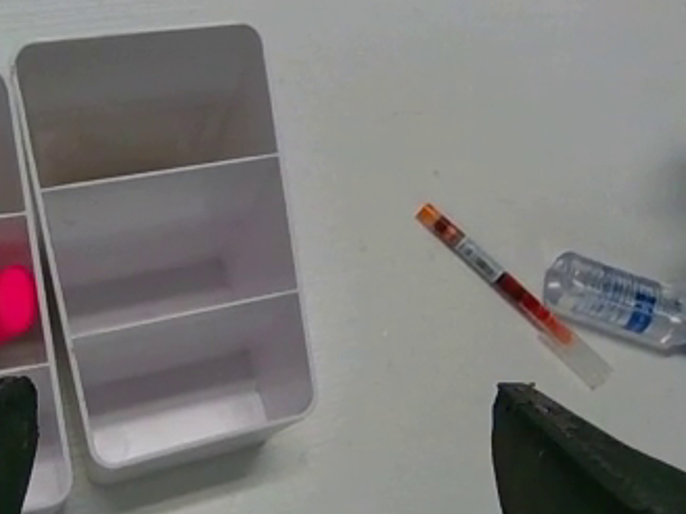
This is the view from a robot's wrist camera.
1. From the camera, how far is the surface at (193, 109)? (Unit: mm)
359
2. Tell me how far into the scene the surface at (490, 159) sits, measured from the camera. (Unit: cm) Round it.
51
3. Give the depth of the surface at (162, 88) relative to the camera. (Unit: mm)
336
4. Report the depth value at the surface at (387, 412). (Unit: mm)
424
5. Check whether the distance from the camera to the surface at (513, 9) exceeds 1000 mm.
No
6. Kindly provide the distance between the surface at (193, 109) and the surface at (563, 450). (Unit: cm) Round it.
28
